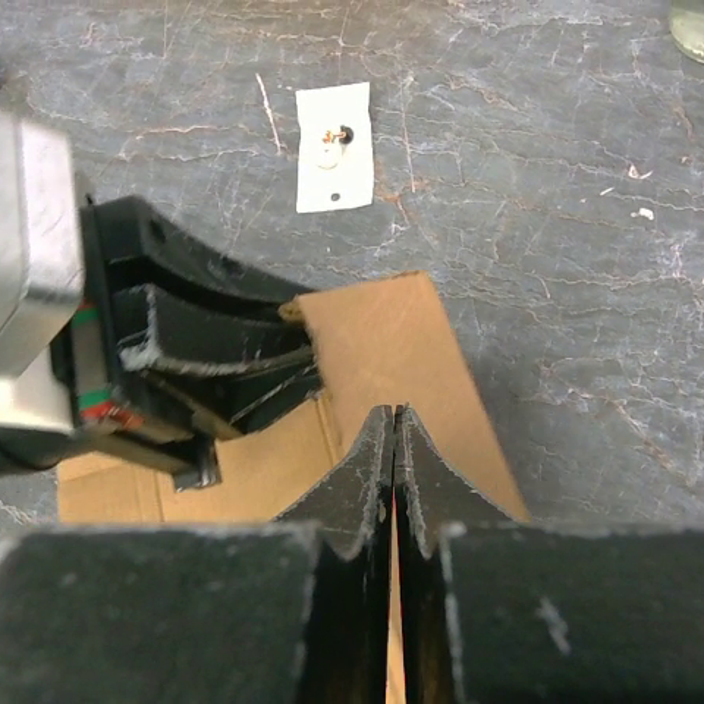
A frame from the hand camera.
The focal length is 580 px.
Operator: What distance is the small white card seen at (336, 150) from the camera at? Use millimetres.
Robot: around 333 mm
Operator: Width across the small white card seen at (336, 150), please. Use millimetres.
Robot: around 43 mm
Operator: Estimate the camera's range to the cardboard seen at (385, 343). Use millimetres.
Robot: around 190 mm
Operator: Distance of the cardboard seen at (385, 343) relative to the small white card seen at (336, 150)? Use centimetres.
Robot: around 18.7 cm
